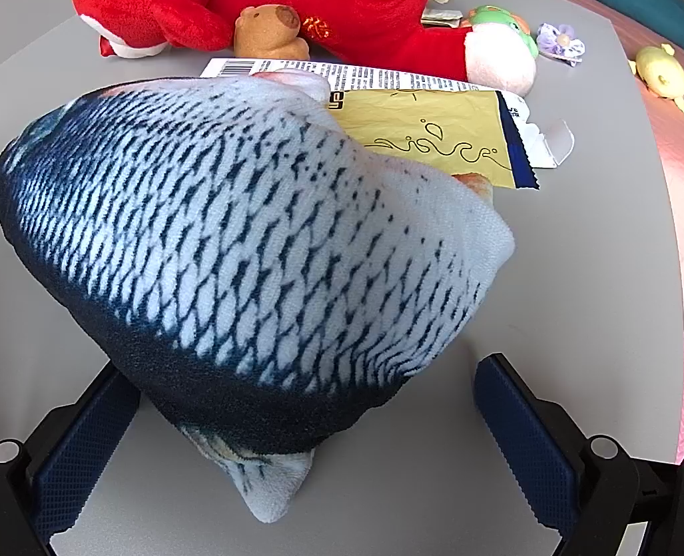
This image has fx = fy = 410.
### What's the depth of the small brown bear at pixel column 271, row 28 in this frame? Reply in plain English.
The depth is 16.0 centimetres.

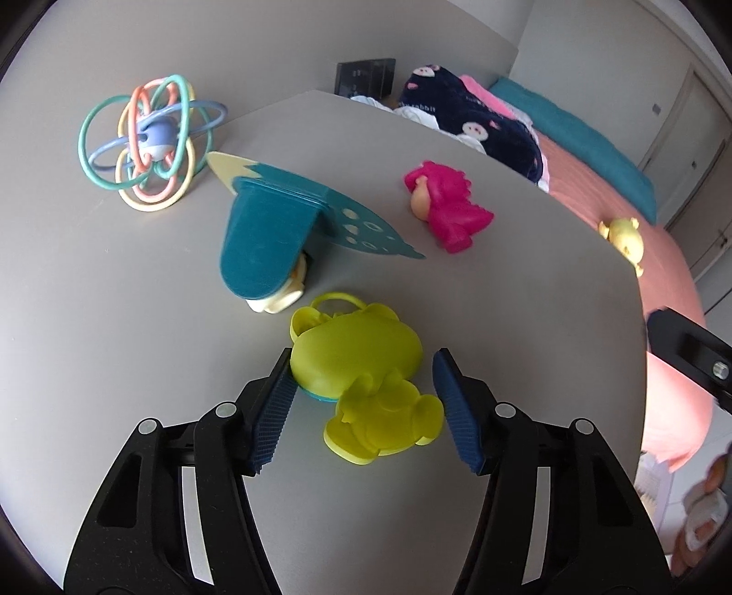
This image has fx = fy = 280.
### What's the depth of the surface at column 354, row 238 in this frame? Reply in plain English.
The depth is 13.5 centimetres.

